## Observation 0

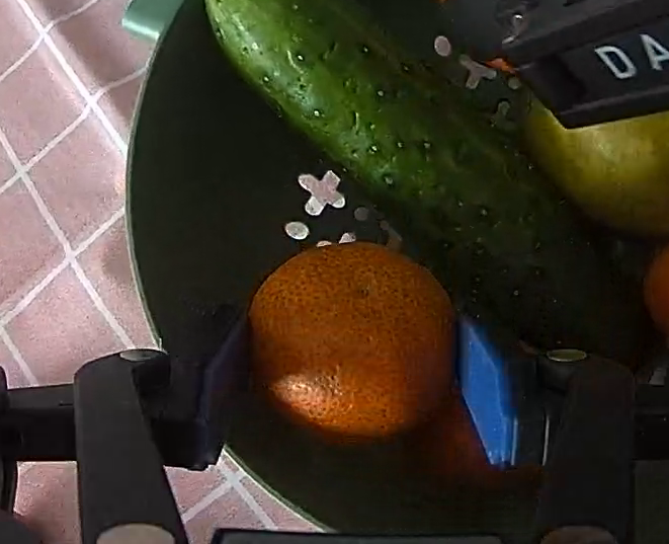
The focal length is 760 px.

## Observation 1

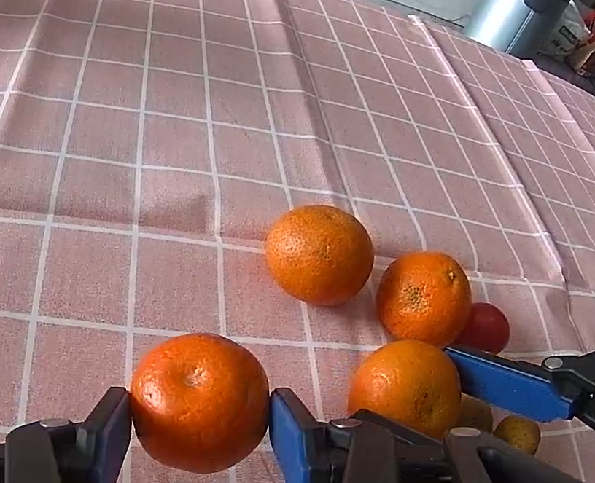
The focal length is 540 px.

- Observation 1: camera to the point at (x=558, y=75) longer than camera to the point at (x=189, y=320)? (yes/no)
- Yes.
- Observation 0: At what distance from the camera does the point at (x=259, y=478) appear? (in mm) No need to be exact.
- 141 mm.
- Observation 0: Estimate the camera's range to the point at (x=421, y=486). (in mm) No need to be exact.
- 161 mm.
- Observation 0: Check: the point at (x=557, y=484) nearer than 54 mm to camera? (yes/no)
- No.
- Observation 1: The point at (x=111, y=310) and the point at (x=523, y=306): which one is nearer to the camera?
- The point at (x=111, y=310).
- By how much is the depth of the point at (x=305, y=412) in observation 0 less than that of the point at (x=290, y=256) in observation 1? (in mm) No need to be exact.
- 89 mm.
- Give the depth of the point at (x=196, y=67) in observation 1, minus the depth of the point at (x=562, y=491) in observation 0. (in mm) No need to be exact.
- 268 mm.
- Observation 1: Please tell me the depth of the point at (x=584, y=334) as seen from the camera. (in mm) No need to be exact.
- 323 mm.
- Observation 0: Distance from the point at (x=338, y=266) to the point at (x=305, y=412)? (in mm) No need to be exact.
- 29 mm.
